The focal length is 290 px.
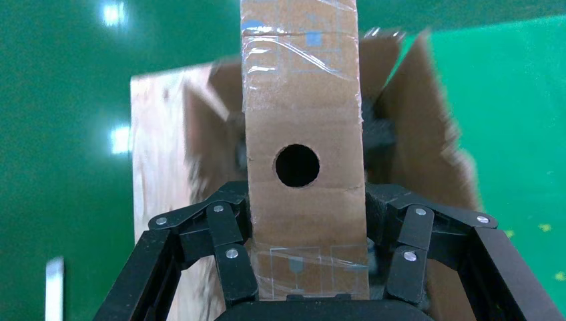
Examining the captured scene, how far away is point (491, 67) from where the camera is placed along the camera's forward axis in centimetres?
52.4

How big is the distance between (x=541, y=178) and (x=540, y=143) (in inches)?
2.45

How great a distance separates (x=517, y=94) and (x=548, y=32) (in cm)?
12.9

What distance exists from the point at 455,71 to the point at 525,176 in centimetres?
21.9

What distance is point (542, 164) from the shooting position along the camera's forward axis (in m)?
0.50

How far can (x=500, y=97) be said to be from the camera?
51.8cm

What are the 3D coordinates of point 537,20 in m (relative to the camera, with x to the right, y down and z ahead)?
(0.464, -0.262, 0.527)

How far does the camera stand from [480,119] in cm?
51.5

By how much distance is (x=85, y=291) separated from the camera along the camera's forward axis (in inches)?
21.05

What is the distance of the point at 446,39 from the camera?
538mm

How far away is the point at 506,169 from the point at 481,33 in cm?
25.5

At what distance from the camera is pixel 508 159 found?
0.50 metres

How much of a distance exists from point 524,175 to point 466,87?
0.597 ft

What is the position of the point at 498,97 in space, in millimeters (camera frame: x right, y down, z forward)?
(387, -119, 518)

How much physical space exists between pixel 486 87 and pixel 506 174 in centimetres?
15.9

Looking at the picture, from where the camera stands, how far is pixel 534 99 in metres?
0.51

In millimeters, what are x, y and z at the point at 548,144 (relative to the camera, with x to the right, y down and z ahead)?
(463, -35, 502)

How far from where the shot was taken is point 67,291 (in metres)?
0.54
